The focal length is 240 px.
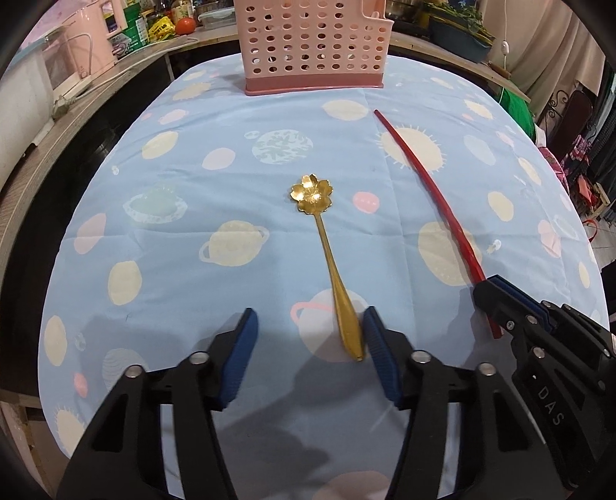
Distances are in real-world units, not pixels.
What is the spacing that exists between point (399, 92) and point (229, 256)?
0.981 feet

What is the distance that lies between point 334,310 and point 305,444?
3.05 inches

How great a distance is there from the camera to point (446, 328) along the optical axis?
12.0 cm

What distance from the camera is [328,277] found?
0.447 feet

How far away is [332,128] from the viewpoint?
0.203m

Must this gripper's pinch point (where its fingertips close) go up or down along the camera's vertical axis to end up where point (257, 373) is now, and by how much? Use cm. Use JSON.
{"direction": "down", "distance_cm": 3.1}

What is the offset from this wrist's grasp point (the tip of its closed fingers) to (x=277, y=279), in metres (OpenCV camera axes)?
(-0.018, -0.017, 0.005)

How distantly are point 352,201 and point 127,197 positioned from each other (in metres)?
0.197

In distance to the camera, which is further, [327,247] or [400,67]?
[400,67]

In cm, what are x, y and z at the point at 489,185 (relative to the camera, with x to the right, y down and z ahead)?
(17.8, -6.3, 17.7)

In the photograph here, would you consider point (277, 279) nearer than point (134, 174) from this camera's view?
Yes

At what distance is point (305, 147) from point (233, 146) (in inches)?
2.58

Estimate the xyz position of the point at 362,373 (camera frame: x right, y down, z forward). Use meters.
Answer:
(0.028, 0.066, 0.111)

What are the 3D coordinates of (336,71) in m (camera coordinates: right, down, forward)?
(0.034, -0.219, 0.230)

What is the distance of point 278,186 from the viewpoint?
0.168 meters

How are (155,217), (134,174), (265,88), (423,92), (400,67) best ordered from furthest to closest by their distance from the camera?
(400,67) → (423,92) → (265,88) → (134,174) → (155,217)

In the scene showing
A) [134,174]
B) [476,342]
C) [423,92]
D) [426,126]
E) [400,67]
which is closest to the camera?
[476,342]

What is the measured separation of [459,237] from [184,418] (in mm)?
185

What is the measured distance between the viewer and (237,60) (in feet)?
1.085

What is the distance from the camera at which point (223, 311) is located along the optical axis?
126 millimetres

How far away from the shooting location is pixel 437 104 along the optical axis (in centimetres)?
24.7

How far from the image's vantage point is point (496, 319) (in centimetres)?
10.3

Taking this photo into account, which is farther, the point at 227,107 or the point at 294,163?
the point at 227,107

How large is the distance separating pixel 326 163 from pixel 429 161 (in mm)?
97

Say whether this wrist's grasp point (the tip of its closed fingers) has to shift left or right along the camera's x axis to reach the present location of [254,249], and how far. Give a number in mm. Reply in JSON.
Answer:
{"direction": "left", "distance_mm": 33}

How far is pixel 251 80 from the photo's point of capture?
23.0 centimetres

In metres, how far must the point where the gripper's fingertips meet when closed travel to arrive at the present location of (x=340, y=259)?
0.037
